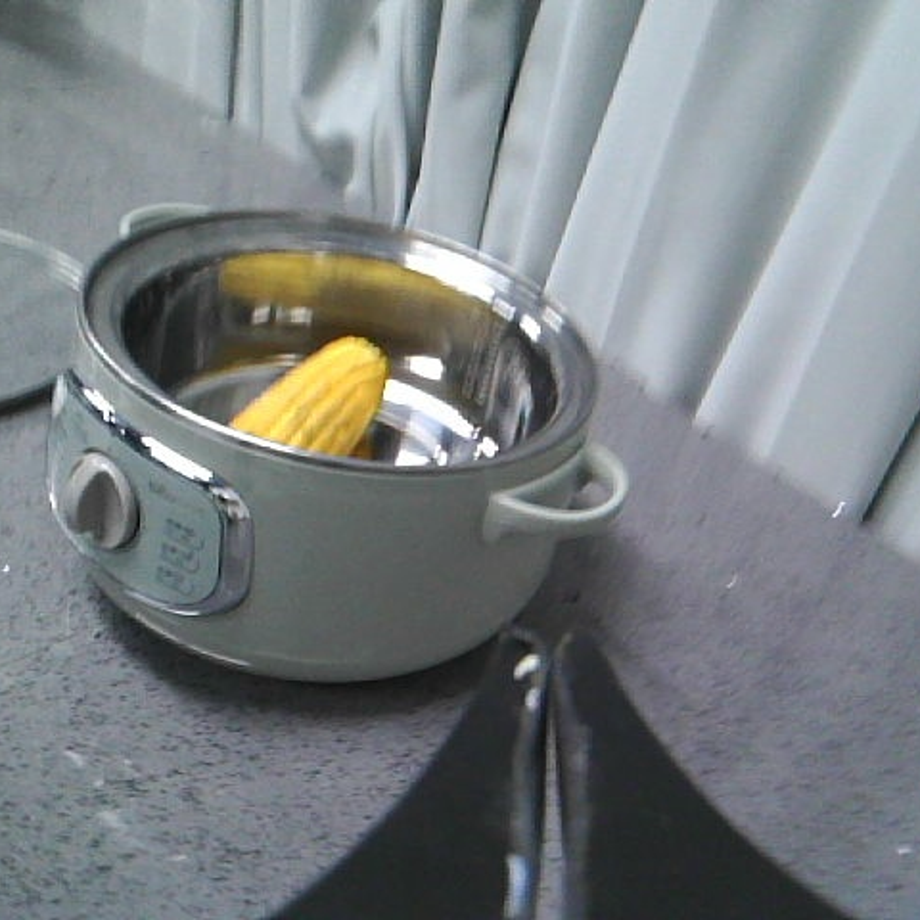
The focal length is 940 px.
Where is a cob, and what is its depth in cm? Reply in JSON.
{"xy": [319, 397], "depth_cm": 45.2}
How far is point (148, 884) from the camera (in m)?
0.336
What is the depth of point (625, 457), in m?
0.670
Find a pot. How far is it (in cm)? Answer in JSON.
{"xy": [376, 556], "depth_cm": 37.3}
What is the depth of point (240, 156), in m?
0.943
